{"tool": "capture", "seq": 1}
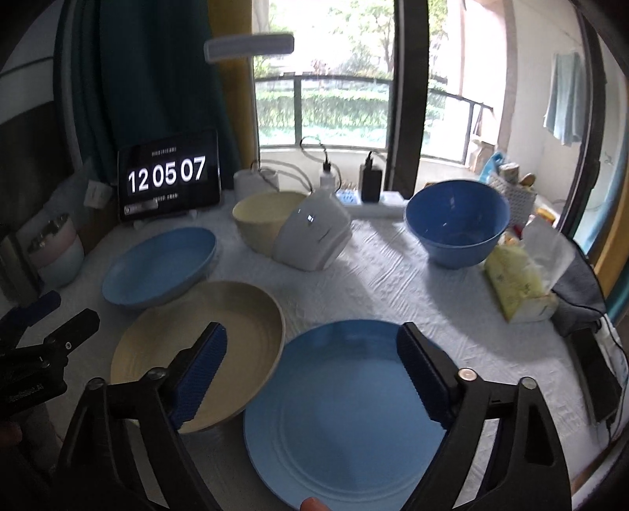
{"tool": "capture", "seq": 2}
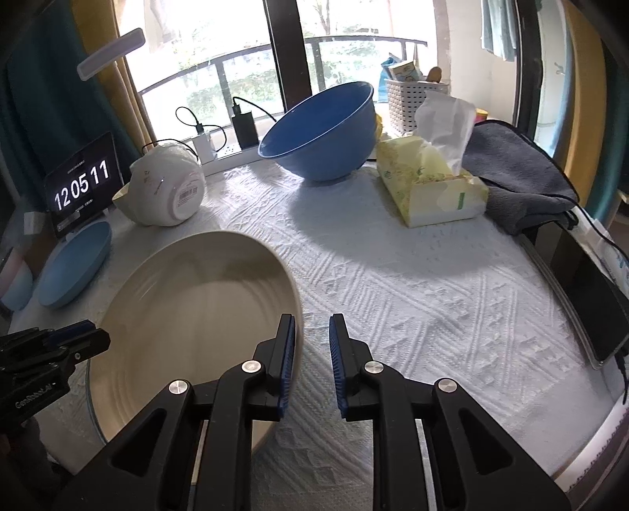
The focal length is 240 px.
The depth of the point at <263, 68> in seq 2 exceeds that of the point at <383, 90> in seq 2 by 1056mm.
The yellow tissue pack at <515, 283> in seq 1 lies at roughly 237mm from the camera.
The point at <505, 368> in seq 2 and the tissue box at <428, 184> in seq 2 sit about 162mm from each other.
